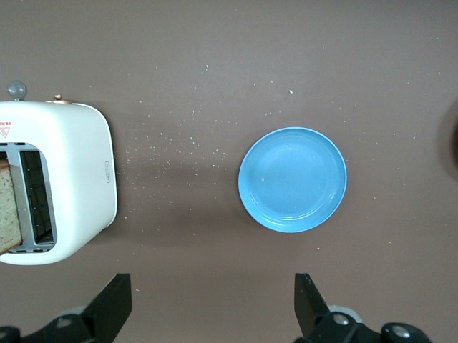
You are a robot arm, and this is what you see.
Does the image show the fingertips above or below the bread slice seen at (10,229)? The fingertips appear below the bread slice seen at (10,229) in the image.
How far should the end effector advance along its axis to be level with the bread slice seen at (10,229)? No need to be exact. ~7 inches.
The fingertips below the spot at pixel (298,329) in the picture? No.
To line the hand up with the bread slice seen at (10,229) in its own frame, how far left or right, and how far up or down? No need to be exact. Left: 11 inches and down: 1 inch.
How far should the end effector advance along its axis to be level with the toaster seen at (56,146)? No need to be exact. ~7 inches.
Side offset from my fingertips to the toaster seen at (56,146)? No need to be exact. Left: 8 inches.
